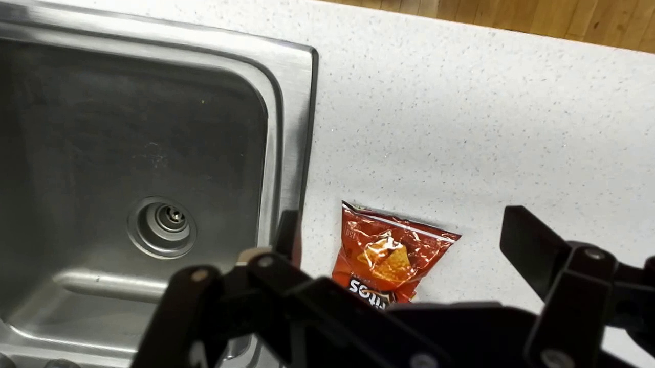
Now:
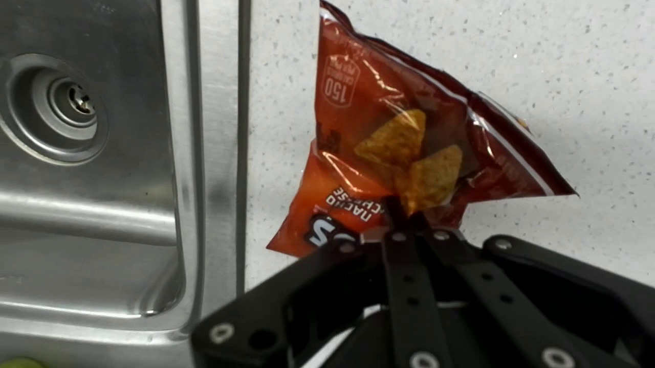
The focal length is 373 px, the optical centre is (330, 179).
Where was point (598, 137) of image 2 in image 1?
[470, 271]
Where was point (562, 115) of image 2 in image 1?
[451, 261]
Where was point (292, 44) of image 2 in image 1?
[321, 229]
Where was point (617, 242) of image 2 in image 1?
hidden
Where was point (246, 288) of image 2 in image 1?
hidden
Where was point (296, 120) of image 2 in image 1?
[320, 260]
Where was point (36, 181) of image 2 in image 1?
[144, 268]
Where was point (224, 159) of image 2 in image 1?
hidden
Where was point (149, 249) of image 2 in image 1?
hidden
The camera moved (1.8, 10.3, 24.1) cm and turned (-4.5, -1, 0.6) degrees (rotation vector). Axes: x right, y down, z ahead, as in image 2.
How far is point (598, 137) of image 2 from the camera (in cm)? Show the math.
Same point in image 1: (470, 271)
Lens distortion: small
Without the rotation = (470, 271) rotated by (4.5, 1, -0.6) degrees = (476, 239)
Disparity in x = 476 − 598 = -122 px
Pixels from centre = 476 − 330 = 146 px
Depth = (focal length × move right − pixels from centre × move ahead) ÷ disparity = (373 × 1.8 − 146 × 24.1) ÷ (-122) = (671.4 − 3518.6) ÷ (-122) = -2847.2 ÷ (-122) = 23.3 cm
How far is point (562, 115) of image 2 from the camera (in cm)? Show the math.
Same point in image 1: (451, 261)
Lens distortion: small
Without the rotation = (451, 261) rotated by (4.5, 1, -0.6) degrees = (457, 230)
Disparity in y = 230 − 115 = 115 px
Pixels from centre = 230 − 179 = 51 px
Depth = (focal length × move down − pixels from centre × move ahead) ÷ disparity = (373 × 10.3 − 51 × 24.1) ÷ 115 = (3841.9 − 1229.1) ÷ 115 = 2612.8 ÷ 115 = 22.7 cm
